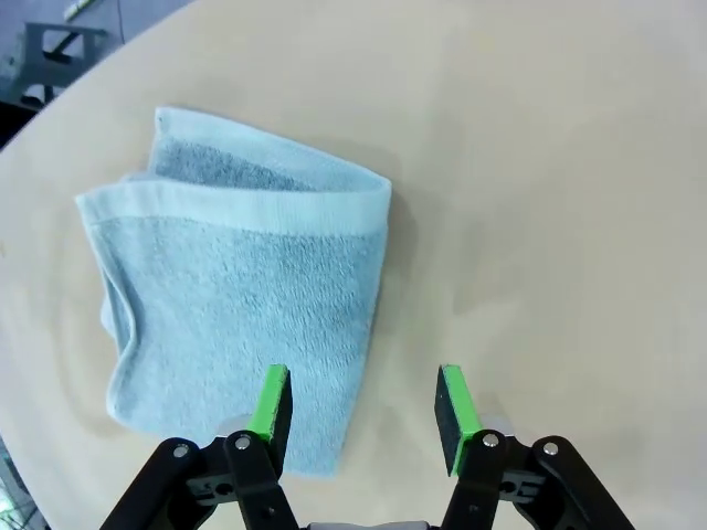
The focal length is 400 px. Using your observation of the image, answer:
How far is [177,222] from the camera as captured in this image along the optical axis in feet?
0.613

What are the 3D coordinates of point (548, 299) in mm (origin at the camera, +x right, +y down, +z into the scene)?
(96, 13, 183)

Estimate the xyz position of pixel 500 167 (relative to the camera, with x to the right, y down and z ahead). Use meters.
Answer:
(0.069, -0.051, 0.179)

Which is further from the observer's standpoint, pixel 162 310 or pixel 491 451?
pixel 162 310

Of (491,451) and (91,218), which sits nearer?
(491,451)

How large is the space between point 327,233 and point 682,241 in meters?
0.182

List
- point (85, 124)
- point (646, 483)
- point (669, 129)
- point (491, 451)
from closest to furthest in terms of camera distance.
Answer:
1. point (491, 451)
2. point (669, 129)
3. point (646, 483)
4. point (85, 124)

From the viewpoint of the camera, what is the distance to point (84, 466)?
1.112ft

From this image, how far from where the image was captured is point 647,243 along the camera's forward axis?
163 millimetres

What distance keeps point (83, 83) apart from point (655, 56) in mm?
391

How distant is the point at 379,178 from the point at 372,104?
40mm

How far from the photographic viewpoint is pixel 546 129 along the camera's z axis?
169 mm

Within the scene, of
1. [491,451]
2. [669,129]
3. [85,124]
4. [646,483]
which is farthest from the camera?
[85,124]

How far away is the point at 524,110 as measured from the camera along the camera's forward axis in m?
0.170

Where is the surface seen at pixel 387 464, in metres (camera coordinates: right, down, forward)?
(0.019, 0.116, 0.225)

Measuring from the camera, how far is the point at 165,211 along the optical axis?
185 mm

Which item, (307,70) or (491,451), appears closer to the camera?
(491,451)

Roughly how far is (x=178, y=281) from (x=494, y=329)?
16.8 centimetres

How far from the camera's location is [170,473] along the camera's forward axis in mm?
90

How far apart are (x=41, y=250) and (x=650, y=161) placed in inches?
17.98

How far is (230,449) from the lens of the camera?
10.0 centimetres

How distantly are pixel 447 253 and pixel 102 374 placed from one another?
11.66 inches

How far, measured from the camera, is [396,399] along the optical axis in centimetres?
21.5
